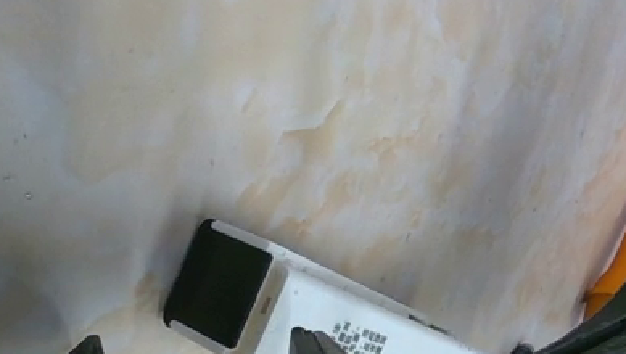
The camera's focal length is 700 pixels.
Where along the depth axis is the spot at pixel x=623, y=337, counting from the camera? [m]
0.262 m.
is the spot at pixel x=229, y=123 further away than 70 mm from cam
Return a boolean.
True
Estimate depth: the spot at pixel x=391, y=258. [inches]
10.5 in.
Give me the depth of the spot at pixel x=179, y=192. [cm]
16.3 cm.
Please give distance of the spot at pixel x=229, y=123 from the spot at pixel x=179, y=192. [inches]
0.8 in.
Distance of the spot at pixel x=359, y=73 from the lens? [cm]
21.3 cm.
